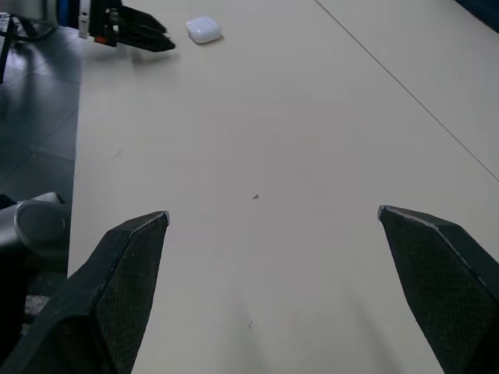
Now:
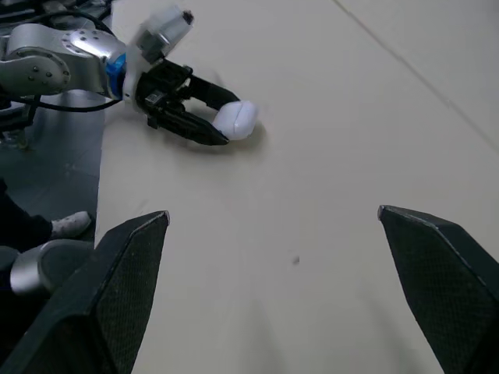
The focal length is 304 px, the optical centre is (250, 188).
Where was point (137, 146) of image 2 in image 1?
[116, 105]
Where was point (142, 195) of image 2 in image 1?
[121, 147]
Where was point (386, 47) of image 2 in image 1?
[347, 28]
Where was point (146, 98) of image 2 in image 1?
moved
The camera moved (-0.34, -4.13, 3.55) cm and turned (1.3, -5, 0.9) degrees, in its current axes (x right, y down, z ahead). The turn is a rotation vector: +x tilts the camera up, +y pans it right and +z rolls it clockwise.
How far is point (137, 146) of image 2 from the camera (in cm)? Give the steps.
Same point in image 1: (116, 105)
Lens distortion: small
Without the rotation = (116, 105) rotated by (-1.3, 5, -0.9) degrees = (146, 117)
Parallax in y = 117 - 146 = -29 px
Pixels from centre = 117 - 188 = -71 px
Depth = (focal length * move down - pixels from centre * move ahead) / parallax = (304 * (-4.13) - (-71) * 3.55) / (-29) = (-1255.52 - (-252.05)) / (-29) = -1003.47 / (-29) = 34.6 cm
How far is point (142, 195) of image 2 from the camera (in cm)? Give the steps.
Same point in image 1: (121, 147)
Lens distortion: small
Without the rotation = (121, 147) rotated by (-1.3, 5, -0.9) degrees = (151, 157)
Parallax in y = 157 - 195 = -38 px
Pixels from centre = 157 - 188 = -31 px
Depth = (focal length * move down - pixels from centre * move ahead) / parallax = (304 * (-4.13) - (-31) * 3.55) / (-38) = (-1255.52 - (-110.05)) / (-38) = -1145.47 / (-38) = 30.1 cm
